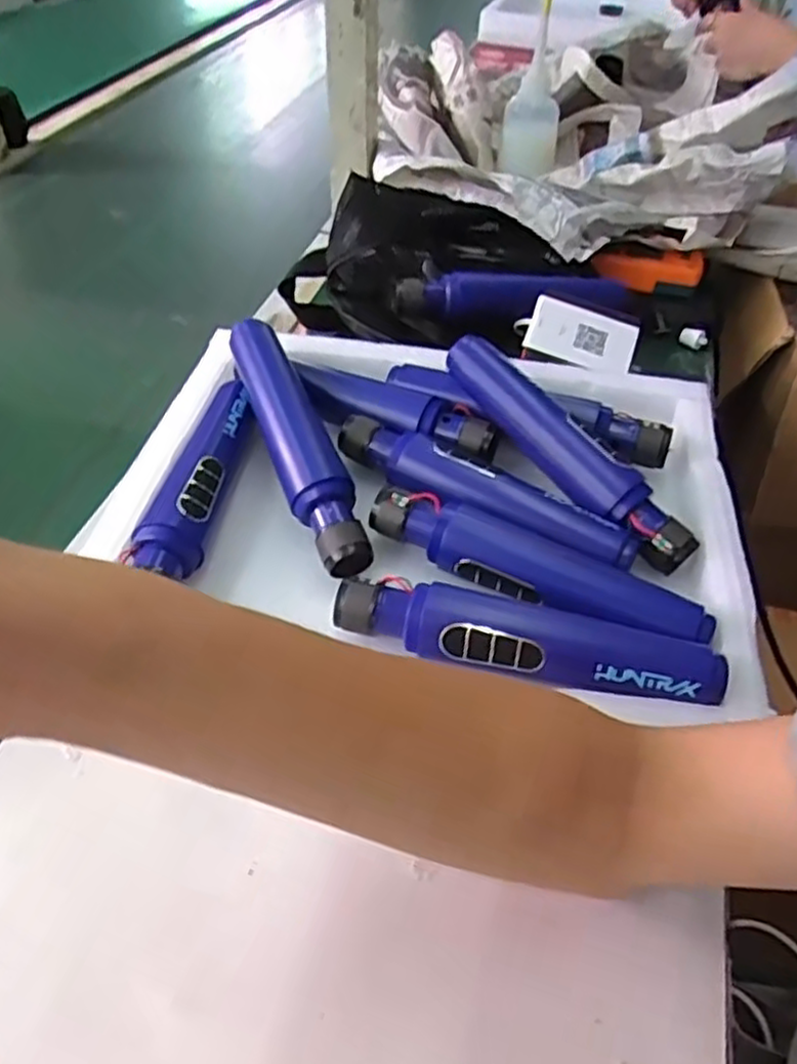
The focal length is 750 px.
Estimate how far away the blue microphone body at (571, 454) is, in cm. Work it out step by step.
Opposite edges: (449, 350), (689, 556)
Actual span: about 19.1 cm
Span in pixels = sqrt((689 - 449)^2 + (556 - 350)^2) = 316 px
Distance = focal length * actual span / span in pixels = 750 * 19.1 / 316 = 45.3 cm
